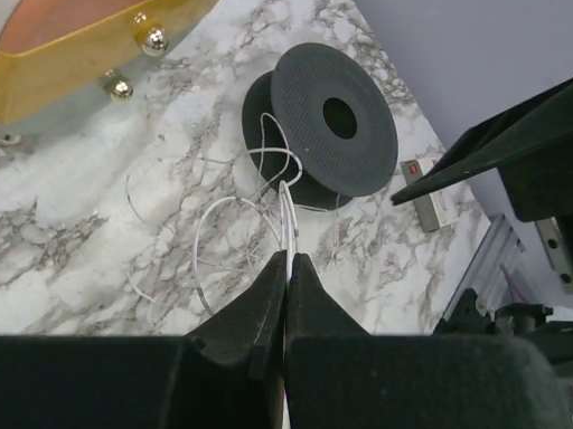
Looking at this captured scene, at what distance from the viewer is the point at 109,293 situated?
15.28 inches

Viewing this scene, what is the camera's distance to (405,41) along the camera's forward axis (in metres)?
0.745

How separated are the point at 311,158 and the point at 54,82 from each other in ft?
0.868

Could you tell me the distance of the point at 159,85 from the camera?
47.2cm

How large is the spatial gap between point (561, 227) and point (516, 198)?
27mm

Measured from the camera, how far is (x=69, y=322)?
36.5 centimetres

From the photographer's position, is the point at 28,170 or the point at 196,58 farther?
the point at 196,58

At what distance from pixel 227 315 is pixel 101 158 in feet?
1.208

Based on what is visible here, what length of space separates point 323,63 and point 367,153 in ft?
0.406

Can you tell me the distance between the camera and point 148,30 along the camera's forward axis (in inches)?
12.26

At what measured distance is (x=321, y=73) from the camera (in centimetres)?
52.7

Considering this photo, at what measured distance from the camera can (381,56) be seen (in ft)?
2.412

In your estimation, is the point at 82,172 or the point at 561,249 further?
the point at 82,172

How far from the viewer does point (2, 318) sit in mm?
340

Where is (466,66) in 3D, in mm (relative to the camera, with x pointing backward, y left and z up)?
(-707, -299, 247)

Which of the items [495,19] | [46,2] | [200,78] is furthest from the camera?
[495,19]

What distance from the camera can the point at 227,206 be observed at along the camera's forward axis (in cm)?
48.0

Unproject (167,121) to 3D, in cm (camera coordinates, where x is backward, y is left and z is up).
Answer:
(-46.6, 12.4, 9.8)

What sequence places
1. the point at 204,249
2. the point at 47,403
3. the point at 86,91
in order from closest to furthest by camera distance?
the point at 47,403 → the point at 86,91 → the point at 204,249

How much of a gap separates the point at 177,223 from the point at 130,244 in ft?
0.166

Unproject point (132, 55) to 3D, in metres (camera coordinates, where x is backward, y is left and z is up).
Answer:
(-0.340, 0.118, 0.123)

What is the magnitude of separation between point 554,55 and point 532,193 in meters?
0.536
